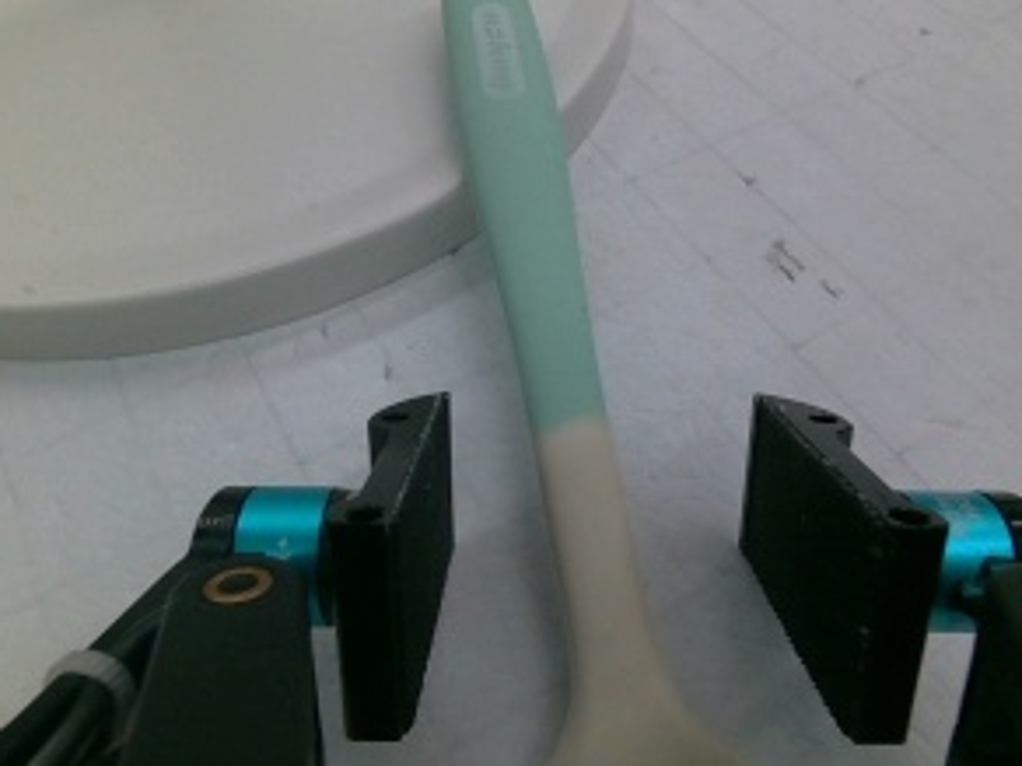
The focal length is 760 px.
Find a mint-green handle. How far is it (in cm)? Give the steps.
Position in the image: (498, 68)
Edges: (481, 220), (571, 203)
Size in pixels = √((571 - 481)² + (220 - 203)²) = 92 px
True size ≈ 1.5 cm
Depth = focal length × true size / size in pixels = 760 × 1.5 / 92 = 12.4 cm
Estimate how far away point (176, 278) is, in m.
0.119
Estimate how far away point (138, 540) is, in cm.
10.9
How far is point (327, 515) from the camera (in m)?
0.077
